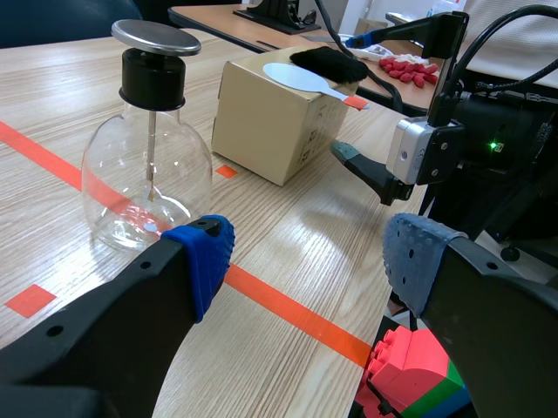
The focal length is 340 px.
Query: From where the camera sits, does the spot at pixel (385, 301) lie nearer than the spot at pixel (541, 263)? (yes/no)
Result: Yes
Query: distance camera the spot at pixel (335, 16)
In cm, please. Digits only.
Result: 300.7
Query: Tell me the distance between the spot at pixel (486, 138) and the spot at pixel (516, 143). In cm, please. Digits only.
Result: 2.1
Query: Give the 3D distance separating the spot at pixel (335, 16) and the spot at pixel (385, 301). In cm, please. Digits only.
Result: 330.5
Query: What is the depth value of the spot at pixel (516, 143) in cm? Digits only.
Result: 26.1
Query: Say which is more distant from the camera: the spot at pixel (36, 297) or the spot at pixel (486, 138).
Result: spot at pixel (486, 138)
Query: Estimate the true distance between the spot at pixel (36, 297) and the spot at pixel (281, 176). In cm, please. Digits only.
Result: 24.0
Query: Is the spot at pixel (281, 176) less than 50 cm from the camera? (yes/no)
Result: Yes
